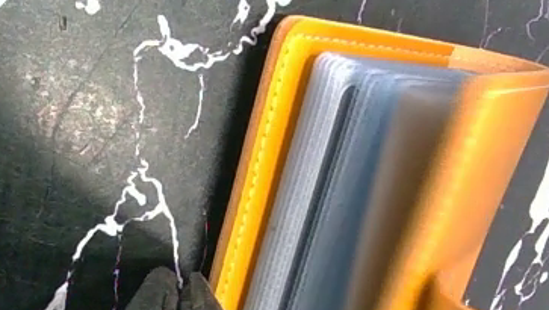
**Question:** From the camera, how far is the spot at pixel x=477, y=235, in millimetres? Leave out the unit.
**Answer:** 154

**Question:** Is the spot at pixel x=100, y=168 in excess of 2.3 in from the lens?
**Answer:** yes

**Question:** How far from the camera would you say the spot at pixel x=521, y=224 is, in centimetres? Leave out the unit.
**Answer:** 22.6

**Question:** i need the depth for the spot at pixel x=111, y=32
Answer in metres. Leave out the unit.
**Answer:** 0.119

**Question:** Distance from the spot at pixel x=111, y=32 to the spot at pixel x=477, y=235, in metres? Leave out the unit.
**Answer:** 0.092

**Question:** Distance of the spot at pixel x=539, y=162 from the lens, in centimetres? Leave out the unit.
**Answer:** 21.8

